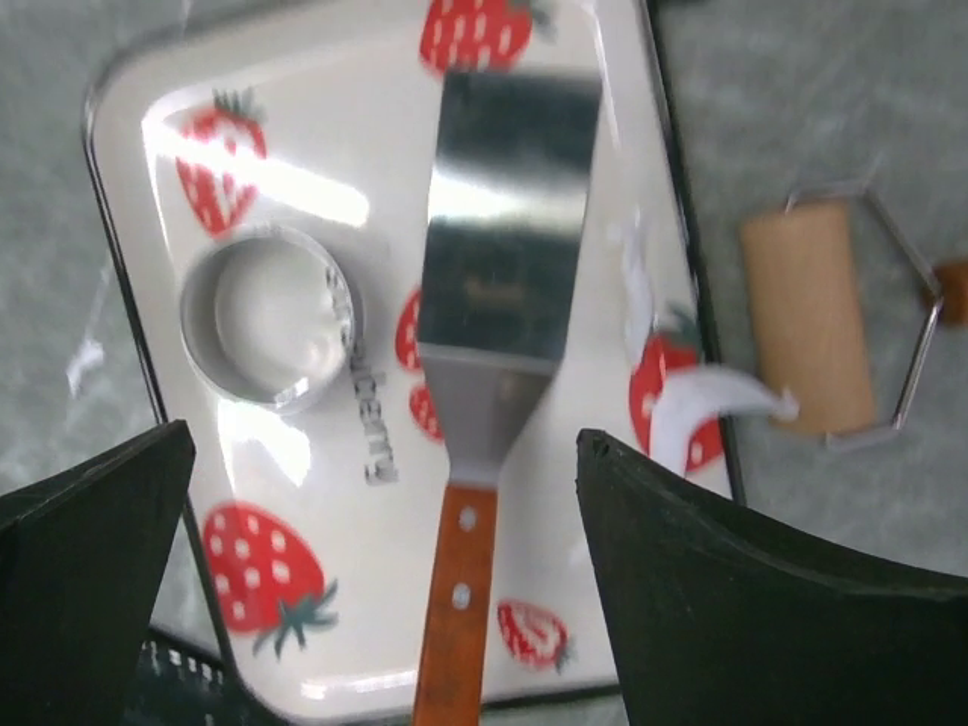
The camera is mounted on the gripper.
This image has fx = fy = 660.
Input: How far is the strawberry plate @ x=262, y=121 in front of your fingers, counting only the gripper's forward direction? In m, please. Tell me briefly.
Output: Roughly 0.209 meters.
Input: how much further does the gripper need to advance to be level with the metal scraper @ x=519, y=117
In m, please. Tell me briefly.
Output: That'd be 0.199 meters.
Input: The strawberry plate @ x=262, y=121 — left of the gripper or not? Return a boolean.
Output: True
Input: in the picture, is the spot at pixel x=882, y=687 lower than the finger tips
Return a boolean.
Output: True.
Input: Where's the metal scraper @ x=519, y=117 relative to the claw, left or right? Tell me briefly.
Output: The metal scraper @ x=519, y=117? right.
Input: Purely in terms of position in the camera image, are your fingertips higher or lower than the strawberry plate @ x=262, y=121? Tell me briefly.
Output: In the camera image, the fingertips appear lower than the strawberry plate @ x=262, y=121.
